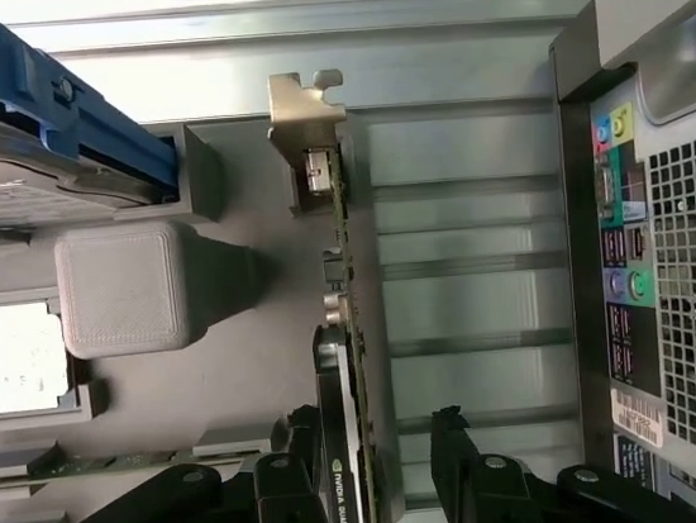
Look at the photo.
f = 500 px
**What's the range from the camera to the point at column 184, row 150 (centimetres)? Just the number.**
20

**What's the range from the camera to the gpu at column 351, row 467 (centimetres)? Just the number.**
17

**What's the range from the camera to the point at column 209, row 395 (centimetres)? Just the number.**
25

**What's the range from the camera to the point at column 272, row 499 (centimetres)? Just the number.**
9

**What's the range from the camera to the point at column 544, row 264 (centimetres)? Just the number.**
25

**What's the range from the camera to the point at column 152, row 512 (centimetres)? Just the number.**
8

